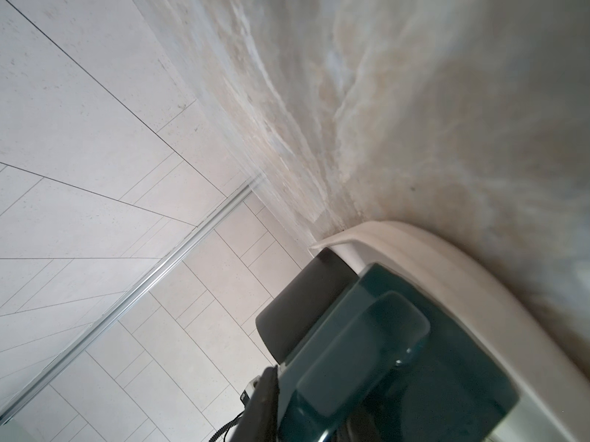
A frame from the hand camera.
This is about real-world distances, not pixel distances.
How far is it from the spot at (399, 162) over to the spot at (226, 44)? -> 3.5 in
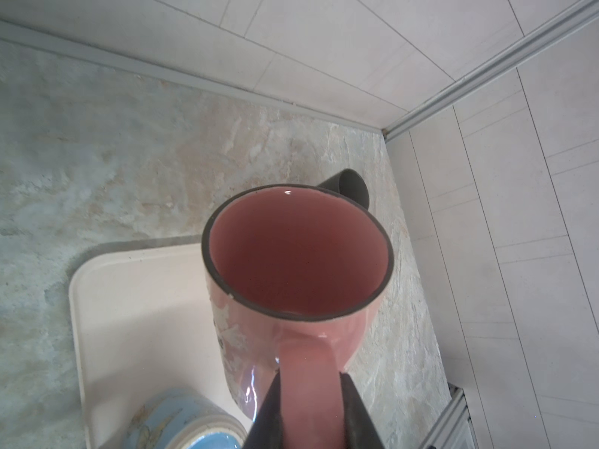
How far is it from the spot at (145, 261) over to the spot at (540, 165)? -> 30.3 in
